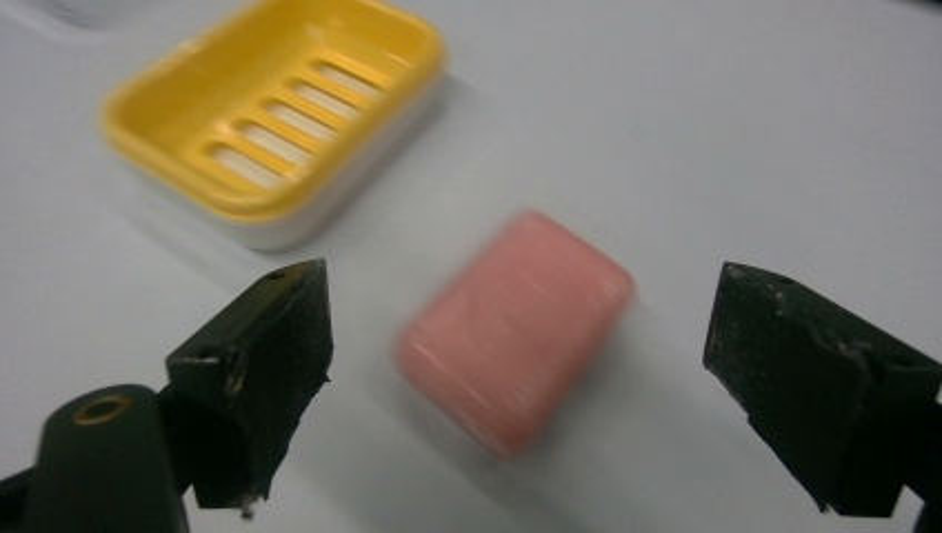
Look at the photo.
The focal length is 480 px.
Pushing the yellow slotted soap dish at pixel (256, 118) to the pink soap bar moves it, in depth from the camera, closer
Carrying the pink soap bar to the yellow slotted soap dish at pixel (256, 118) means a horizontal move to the left in the frame.
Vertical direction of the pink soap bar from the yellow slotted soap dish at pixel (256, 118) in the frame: down
